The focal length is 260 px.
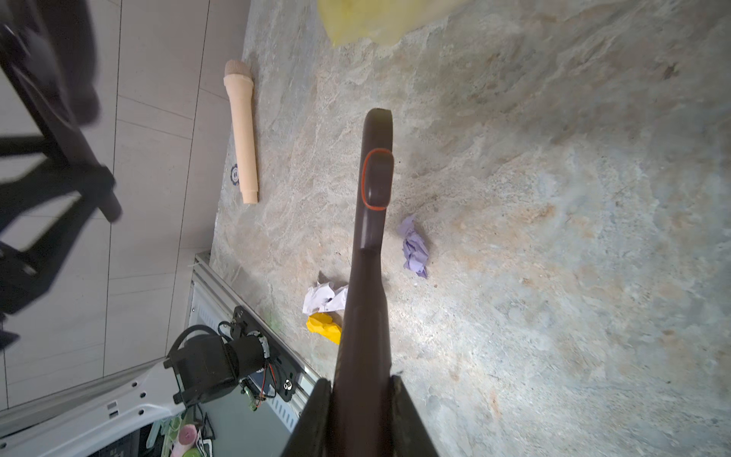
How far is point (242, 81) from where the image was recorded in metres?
0.460

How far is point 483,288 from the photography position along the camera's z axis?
26.6 centimetres

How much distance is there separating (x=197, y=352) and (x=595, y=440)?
1.544ft

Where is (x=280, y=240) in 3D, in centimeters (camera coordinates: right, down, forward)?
(-12.7, -1.1, 45.5)

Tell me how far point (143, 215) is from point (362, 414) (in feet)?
2.217

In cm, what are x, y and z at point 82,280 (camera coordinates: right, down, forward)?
(-54.8, 6.1, 52.1)

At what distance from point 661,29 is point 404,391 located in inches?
12.02

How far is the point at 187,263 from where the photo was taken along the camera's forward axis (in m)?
0.665

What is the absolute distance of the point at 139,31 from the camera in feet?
1.489

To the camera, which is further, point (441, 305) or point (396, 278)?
point (396, 278)

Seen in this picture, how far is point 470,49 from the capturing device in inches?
10.43

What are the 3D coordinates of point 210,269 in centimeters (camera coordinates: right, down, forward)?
(-33.6, 4.8, 60.9)

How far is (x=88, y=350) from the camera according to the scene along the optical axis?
574mm

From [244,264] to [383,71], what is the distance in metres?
0.407

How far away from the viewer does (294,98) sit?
42.0 centimetres

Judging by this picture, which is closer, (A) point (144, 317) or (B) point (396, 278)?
(B) point (396, 278)

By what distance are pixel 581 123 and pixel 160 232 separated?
2.445 feet

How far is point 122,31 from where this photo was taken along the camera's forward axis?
0.440 metres

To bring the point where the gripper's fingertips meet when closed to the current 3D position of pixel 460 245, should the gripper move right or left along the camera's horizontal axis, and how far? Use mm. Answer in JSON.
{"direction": "right", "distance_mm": 118}

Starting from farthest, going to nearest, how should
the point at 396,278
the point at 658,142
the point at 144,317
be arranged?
the point at 144,317, the point at 396,278, the point at 658,142

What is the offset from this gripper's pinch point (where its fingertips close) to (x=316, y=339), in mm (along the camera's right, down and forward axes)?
(-56, 88, 320)

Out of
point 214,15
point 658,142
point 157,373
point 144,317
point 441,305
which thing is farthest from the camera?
point 144,317

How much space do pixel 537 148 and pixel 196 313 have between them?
0.755 metres

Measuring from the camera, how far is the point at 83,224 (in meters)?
0.180

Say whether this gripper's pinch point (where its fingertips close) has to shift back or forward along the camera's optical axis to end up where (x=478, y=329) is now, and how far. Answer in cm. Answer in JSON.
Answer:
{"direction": "forward", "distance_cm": 17.7}

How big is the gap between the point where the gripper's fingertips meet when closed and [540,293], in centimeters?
22.8

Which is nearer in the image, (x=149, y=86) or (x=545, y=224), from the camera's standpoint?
(x=545, y=224)
